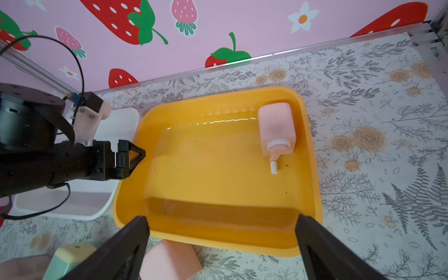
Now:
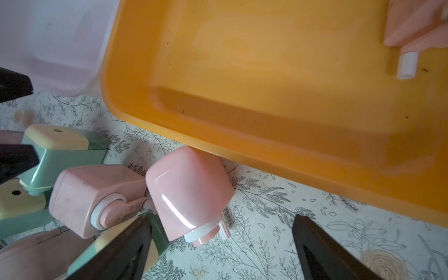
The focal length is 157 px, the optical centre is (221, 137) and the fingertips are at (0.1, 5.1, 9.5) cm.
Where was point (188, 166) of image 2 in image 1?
[164, 252]
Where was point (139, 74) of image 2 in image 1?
[136, 193]
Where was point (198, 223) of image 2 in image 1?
out of view
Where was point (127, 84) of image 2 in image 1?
[129, 202]
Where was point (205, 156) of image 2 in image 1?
[176, 244]
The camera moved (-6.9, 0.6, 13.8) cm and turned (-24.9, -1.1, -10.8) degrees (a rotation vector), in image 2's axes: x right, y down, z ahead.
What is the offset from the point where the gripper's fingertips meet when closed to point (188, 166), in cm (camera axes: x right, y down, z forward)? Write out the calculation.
In image 1: (164, 252)
Lens distortion: small
With the camera's turn undone = (164, 252) rotated by (24.9, 1.1, 10.8) degrees = (165, 159)
Disparity in x = 165 - 188 = -23 px
Pixels from centre = 165 - 221 = -56 px
Depth = (focal length * move right - pixels from centre * move ahead) / disparity = (157 * (-6.9) - (-56) * 13.8) / (-23) = (-1083.3 - (-772.8)) / (-23) = -310.5 / (-23) = 13.5 cm
Right of the camera ≈ -2.7 cm
Down from the camera ≈ 2.3 cm
From the fingertips = (right, down, depth) - fingertips = (-2.7, 2.3, 13.5) - (0.1, 5.1, 9.5) = (-2.8, -2.8, 4.0) cm
Between the fingers? no
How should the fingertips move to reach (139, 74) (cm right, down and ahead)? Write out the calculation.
In image 1: (136, 193)
Lens distortion: small, but non-square pixels can throw off triangulation
Depth by eye ≈ 22.1 cm
Right of the camera ≈ -11.5 cm
Down from the camera ≈ -8.3 cm
From the fingertips = (right, down, depth) - fingertips = (-11.5, -8.3, 22.1) - (0.1, 5.1, 9.5) = (-11.6, -13.4, 12.6) cm
Between the fingers? no
